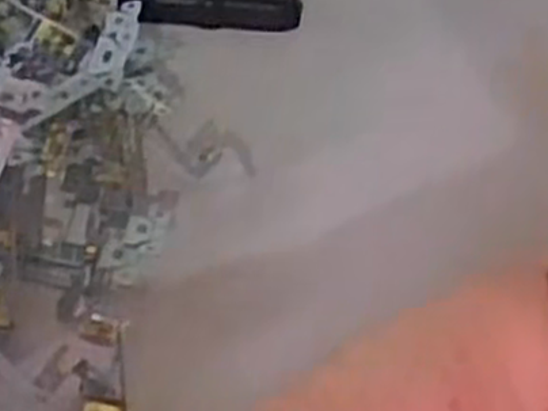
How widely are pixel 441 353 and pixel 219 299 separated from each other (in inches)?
5.96

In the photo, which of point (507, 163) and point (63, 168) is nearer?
point (63, 168)

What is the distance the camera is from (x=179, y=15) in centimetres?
64.3

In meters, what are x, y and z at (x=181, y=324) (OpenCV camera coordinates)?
(-0.043, 0.054, 0.496)

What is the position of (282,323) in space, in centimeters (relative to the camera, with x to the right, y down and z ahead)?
(0.4, 5.4, 50.6)

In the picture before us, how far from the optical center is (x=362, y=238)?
0.56m

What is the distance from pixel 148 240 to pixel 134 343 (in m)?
0.05

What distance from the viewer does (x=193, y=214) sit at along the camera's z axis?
544mm

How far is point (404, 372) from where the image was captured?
37.6 centimetres

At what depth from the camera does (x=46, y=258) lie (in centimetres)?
51.5

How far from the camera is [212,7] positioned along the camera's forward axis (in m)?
0.65

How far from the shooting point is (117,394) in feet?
1.49

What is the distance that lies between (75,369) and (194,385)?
5.2 cm

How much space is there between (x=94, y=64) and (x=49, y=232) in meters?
0.09

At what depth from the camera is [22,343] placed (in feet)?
1.58

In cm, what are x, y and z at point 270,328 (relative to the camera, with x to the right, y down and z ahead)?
(-0.2, 5.6, 50.2)

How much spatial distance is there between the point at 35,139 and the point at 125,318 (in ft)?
0.32

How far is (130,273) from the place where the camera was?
490 millimetres

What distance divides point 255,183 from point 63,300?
0.404 ft
